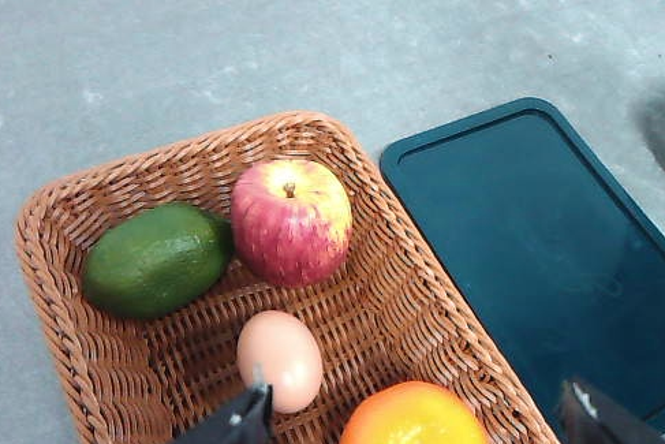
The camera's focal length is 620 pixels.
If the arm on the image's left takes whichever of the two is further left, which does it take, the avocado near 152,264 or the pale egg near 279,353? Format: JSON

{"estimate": "the avocado"}

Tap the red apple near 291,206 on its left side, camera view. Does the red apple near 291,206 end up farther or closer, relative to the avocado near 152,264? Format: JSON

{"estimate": "farther"}

